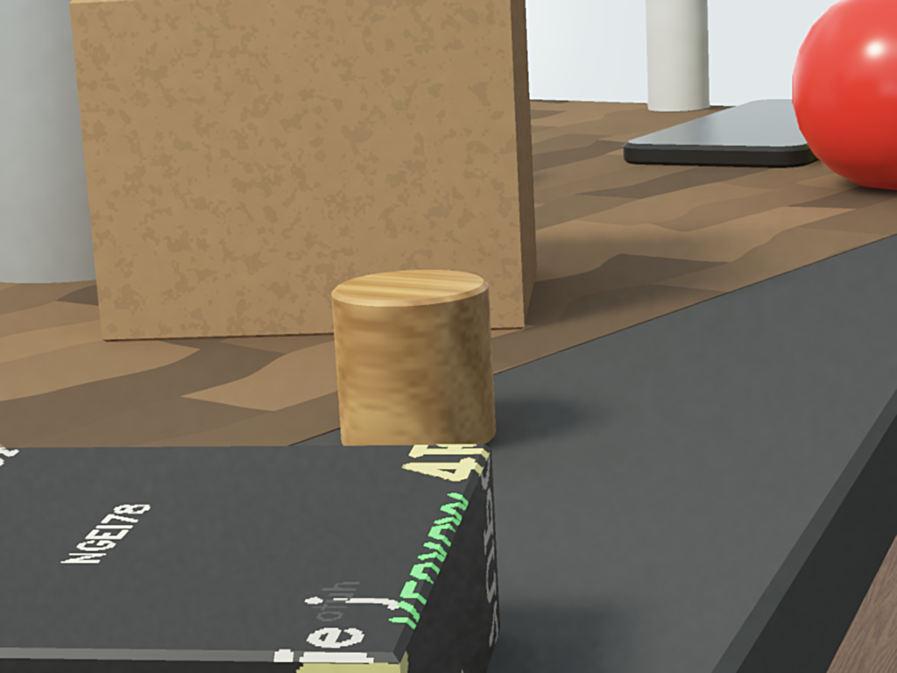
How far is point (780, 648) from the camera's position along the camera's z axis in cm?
26.8

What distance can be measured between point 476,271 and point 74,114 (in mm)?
149

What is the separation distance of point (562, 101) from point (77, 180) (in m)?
0.46

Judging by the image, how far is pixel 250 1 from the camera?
42.4cm

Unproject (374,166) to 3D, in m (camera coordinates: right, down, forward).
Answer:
(-0.018, -0.041, 0.430)

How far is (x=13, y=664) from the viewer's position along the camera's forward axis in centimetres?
18.5

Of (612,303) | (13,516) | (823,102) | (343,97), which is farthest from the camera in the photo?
(823,102)

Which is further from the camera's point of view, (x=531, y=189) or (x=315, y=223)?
(x=531, y=189)

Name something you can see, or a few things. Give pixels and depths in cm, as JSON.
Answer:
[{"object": "cylinder", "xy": [414, 358], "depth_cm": 33.2}]

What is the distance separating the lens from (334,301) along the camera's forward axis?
340 mm

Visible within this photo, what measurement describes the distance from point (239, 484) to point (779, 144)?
476 mm

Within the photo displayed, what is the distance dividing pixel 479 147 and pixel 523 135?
0.110 feet

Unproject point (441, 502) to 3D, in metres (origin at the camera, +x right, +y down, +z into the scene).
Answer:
(-0.001, 0.021, 0.224)

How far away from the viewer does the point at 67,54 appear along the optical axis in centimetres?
51.3

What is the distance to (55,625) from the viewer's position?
19.1 centimetres

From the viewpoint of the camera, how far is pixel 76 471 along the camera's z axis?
0.806 feet

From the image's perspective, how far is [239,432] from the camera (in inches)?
14.24

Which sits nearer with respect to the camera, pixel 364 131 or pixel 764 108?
pixel 364 131
